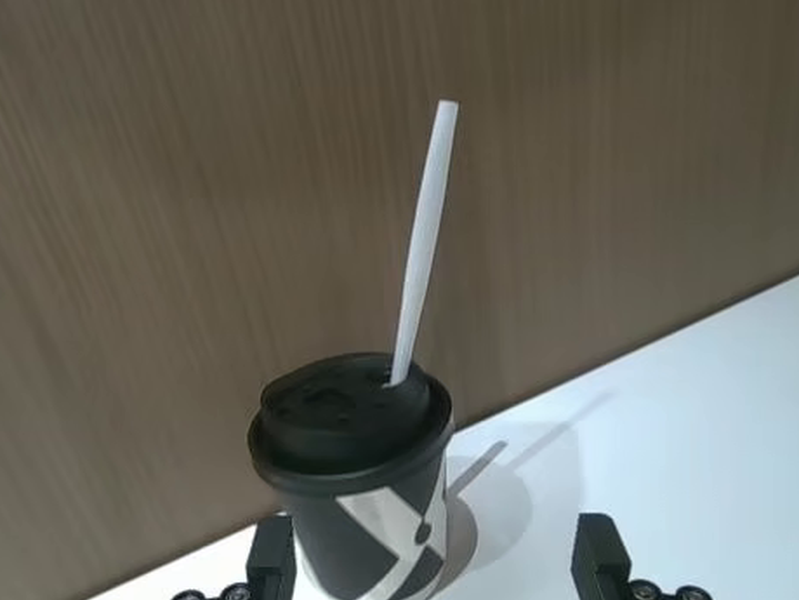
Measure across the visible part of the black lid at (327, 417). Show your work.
Real size ≈ 7.6 cm
Endpoints: (251, 433), (431, 397)
Size in the image = √((431 − 251)² + (433 − 397)²) = 184 px
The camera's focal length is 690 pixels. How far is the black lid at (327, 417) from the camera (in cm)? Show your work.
Distance = focal length × real size / size in the image = 690 × 7.6 / 184 = 28.5 cm
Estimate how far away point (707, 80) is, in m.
0.417
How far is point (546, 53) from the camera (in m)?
0.358
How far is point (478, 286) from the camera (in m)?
0.396
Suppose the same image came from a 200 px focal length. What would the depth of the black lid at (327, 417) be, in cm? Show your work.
Distance = focal length × real size / size in the image = 200 × 7.6 / 184 = 8.3 cm
